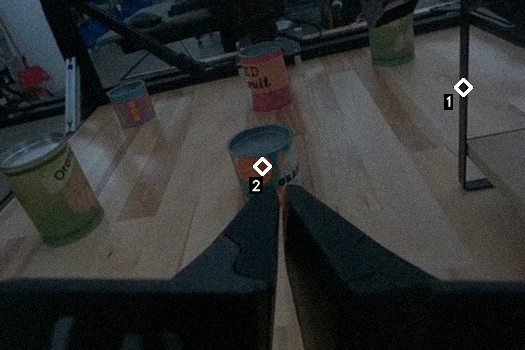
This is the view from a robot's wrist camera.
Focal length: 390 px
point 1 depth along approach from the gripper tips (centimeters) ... 18.6
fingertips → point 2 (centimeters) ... 23.6
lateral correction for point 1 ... right
